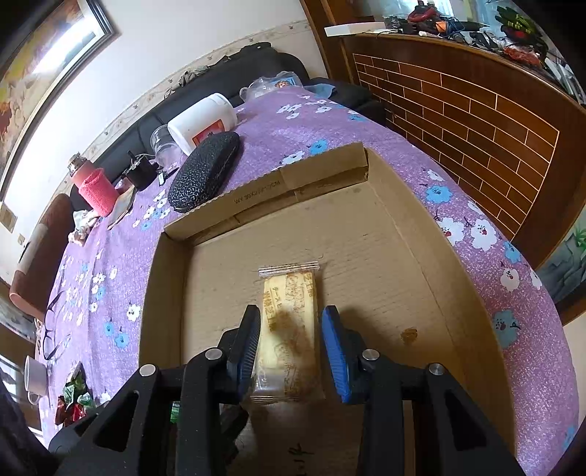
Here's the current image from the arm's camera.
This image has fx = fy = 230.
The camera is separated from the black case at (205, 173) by 245mm.
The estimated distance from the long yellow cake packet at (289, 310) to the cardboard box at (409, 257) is 90mm.
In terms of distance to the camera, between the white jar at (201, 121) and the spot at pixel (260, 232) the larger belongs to the white jar at (201, 121).
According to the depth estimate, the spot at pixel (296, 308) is 137mm from the camera.
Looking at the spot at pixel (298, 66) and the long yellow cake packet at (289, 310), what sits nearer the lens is the long yellow cake packet at (289, 310).
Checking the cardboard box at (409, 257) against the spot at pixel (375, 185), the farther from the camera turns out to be the spot at pixel (375, 185).
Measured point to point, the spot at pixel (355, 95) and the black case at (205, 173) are 906mm apart.
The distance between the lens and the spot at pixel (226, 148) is 273mm.
